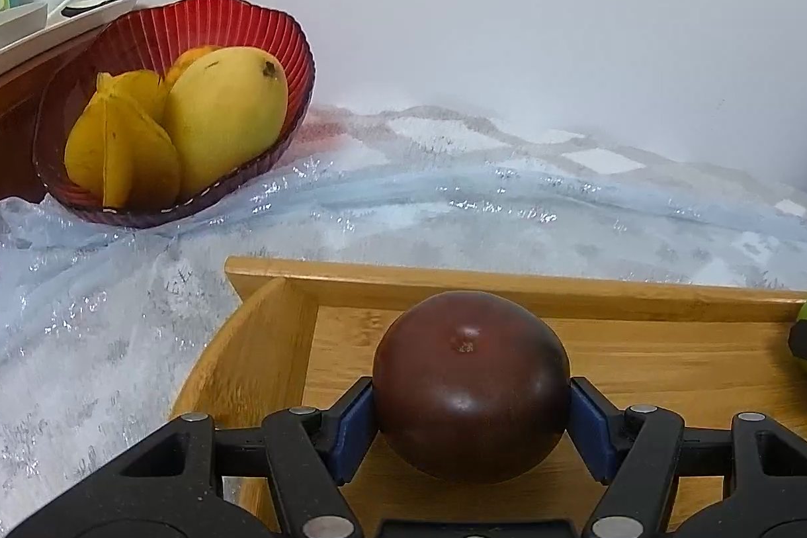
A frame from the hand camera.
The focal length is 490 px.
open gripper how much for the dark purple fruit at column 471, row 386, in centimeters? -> 5.6
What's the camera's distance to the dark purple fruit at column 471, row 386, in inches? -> 5.0
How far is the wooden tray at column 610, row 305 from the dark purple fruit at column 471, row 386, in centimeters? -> 12.3
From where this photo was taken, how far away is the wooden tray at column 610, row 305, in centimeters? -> 23.0
